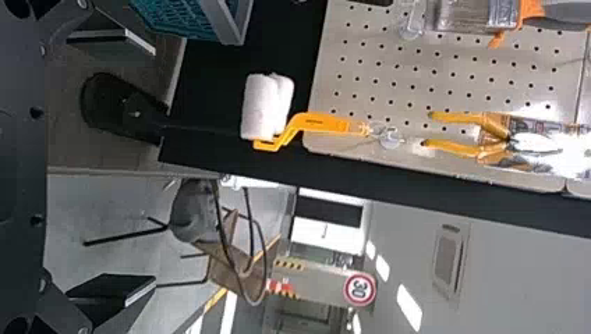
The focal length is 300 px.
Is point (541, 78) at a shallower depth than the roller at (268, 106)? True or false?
False.
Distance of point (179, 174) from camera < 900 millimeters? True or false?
True.
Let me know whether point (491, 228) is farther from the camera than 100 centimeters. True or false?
True.
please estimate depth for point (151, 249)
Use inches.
77.8 inches.
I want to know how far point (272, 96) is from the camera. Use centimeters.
38.4 centimeters.
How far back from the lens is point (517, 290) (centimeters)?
195.2 centimeters.
